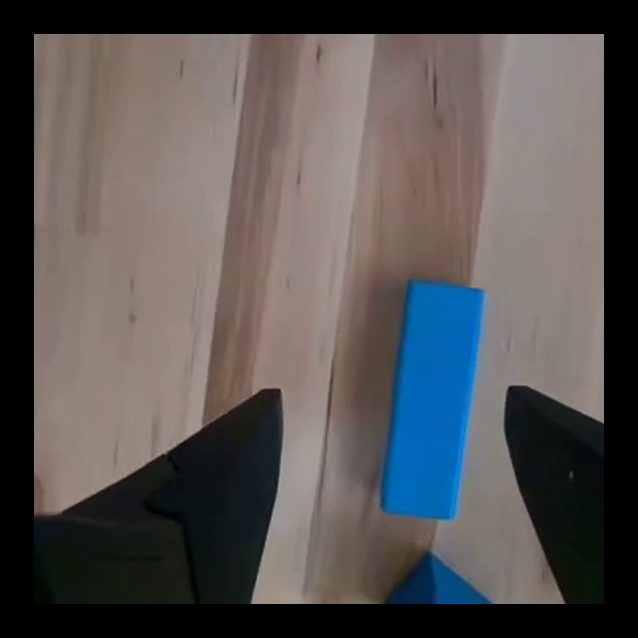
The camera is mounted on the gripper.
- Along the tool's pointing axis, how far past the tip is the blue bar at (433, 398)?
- 0.050 m
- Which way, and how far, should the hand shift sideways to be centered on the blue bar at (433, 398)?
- right: 0.016 m
